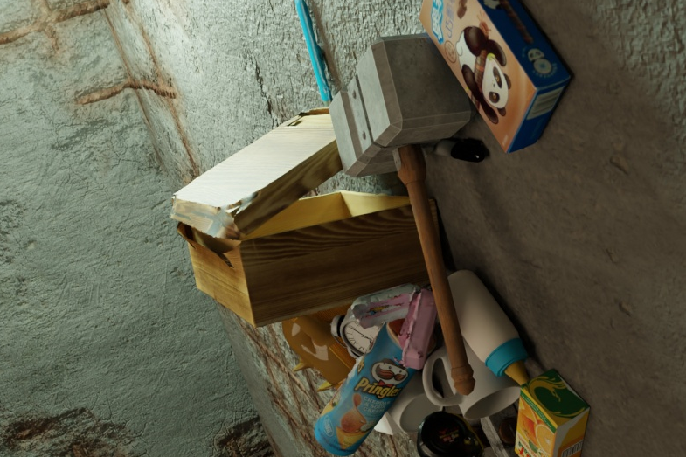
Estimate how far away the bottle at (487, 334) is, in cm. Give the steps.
Edges: (448, 276), (525, 382)
Actual size across the view ≈ 13.8 cm
Apparent size = √((525 − 448)² + (382 − 276)²) = 131 px
Focal length ≈ 800 px
Depth = focal length × actual size / apparent size = 800 × 13.8 / 131 = 84.3 cm
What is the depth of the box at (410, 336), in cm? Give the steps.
Edges: (350, 310), (436, 310)
Actual size across the view ≈ 9.7 cm
Apparent size = 436 − 350 = 86 px
Depth = focal length × actual size / apparent size = 800 × 9.7 / 86 = 90.2 cm
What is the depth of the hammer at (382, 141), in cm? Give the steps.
Edges: (332, 102), (473, 387)
Actual size across the view ≈ 29.9 cm
Apparent size = √((473 − 332)² + (387 − 102)²) = 318 px
Depth = focal length × actual size / apparent size = 800 × 29.9 / 318 = 75.2 cm
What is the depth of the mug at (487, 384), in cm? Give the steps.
Edges: (429, 356), (502, 410)
Actual size across the view ≈ 9.9 cm
Apparent size = √((502 − 429)² + (410 − 356)²) = 91 px
Depth = focal length × actual size / apparent size = 800 × 9.9 / 91 = 87.0 cm
